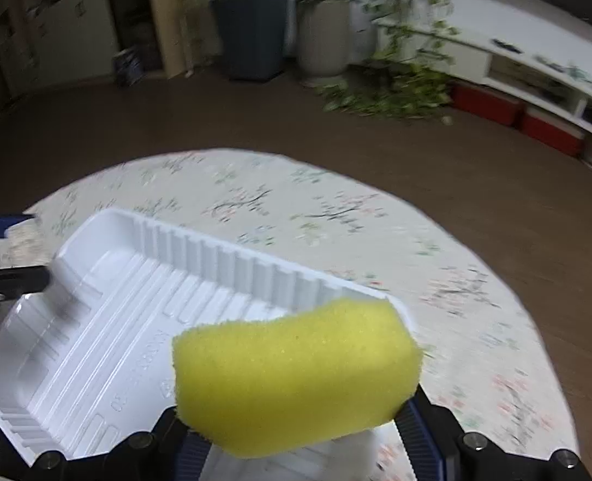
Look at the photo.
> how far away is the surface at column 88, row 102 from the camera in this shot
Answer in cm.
~200.4 cm
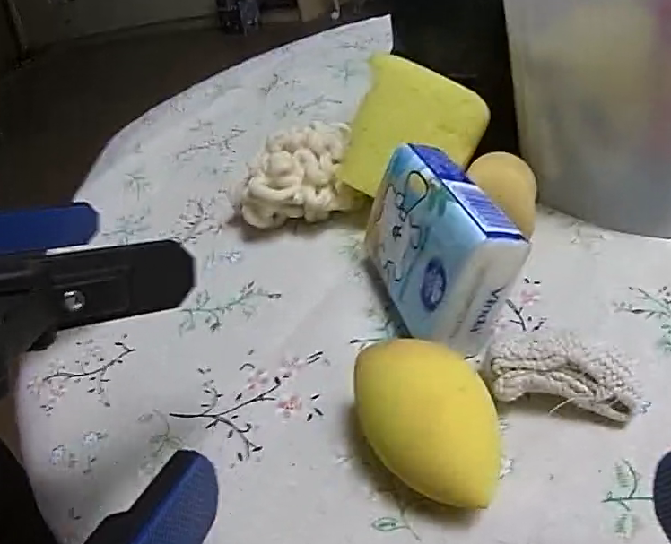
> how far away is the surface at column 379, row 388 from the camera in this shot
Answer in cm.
~15.5 cm
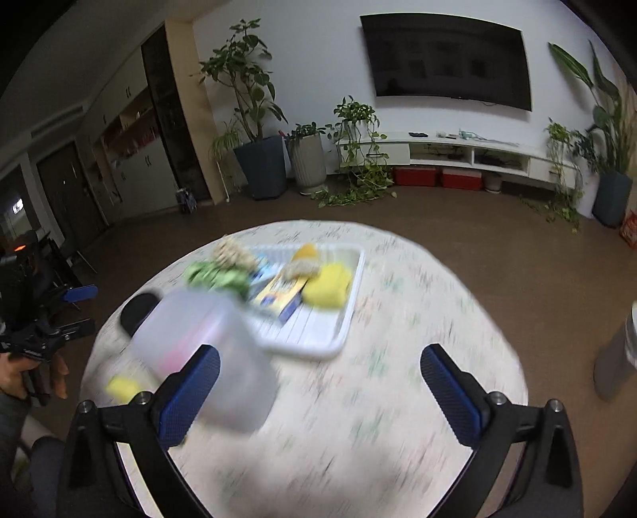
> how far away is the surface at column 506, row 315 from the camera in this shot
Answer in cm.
~74.6 cm
